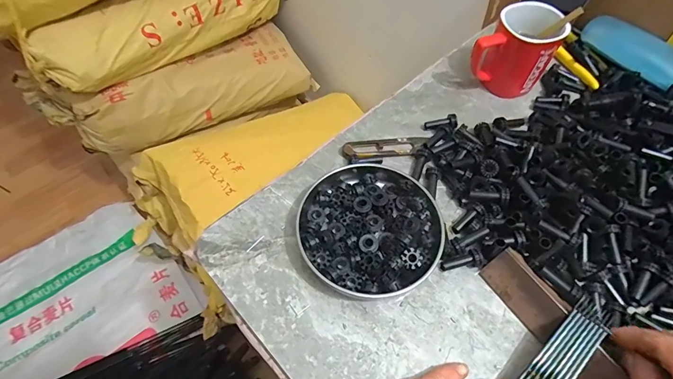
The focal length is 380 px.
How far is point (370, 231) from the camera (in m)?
0.364
